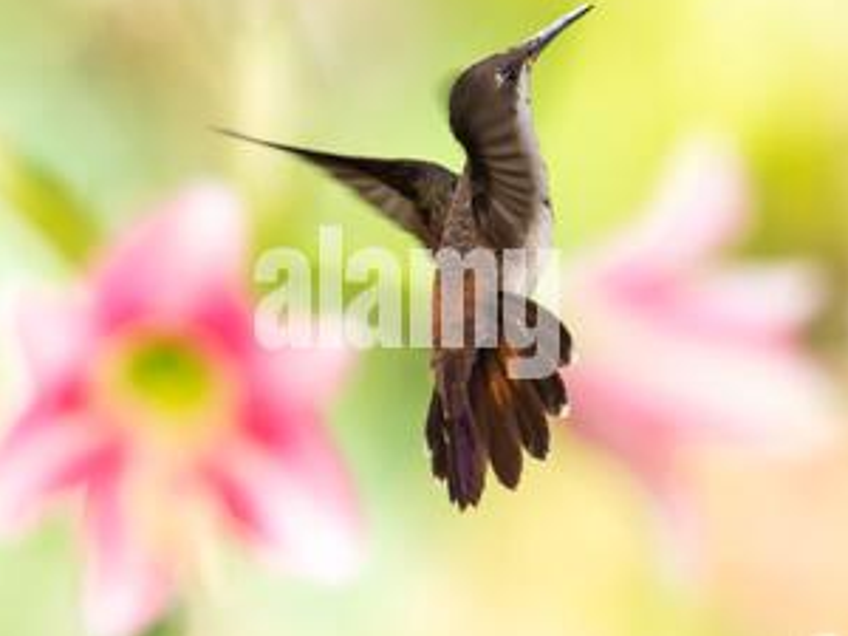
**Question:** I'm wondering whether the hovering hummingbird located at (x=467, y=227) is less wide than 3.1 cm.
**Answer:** no

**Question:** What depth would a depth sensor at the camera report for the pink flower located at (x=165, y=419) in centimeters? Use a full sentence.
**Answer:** The pink flower located at (x=165, y=419) has a depth from the camera of 63.2 cm.

